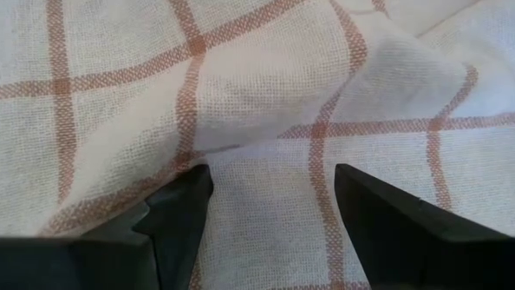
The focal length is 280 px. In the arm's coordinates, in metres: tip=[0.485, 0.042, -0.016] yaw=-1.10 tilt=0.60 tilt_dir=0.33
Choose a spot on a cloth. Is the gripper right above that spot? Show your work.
Cloth: pixel (275, 77)
Where the gripper would land: (274, 182)
Error right in the picture ≈ -0.004 m
Error up in the picture ≈ 0.031 m
Picture right, in the arm's axes = (cos(yaw), sin(yaw)) = (cos(-1.10), sin(-1.10)) = (0.454, -0.891)
Picture up, in the arm's axes = (-sin(yaw), cos(yaw)) = (0.891, 0.454)
Move = error right · picture right + error up · picture up = -0.004 · (0.454, -0.891) + 0.031 · (0.891, 0.454) = (0.026, 0.018) m
New position = tip + move = (0.485, 0.042) + (0.026, 0.018) = (0.511, 0.060) m
Distance to move = √(0.026² + 0.018²) = 0.032 m
Lined up (within 0.02 m)? 0.032 ≥ 0.02, so no
